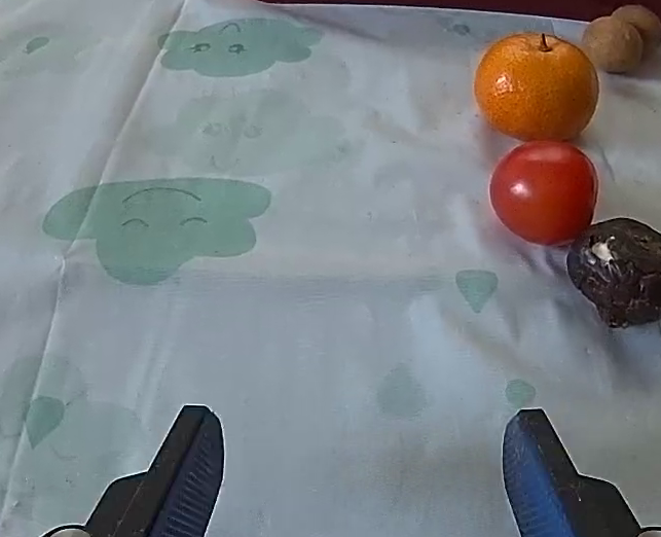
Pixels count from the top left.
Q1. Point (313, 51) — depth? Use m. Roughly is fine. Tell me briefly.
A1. 0.24 m or so.

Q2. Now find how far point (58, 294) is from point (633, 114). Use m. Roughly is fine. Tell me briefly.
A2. Roughly 0.21 m in a straight line.

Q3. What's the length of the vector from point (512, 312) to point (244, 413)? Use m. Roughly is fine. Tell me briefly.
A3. Just about 0.07 m.

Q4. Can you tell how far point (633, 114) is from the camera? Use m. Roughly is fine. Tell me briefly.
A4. It's roughly 0.22 m from the lens.

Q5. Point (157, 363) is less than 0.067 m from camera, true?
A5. no

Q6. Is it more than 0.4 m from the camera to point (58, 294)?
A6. no

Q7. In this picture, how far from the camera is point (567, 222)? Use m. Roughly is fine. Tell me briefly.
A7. 0.16 m, roughly.

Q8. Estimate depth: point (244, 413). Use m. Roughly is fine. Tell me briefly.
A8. The depth is 0.15 m.

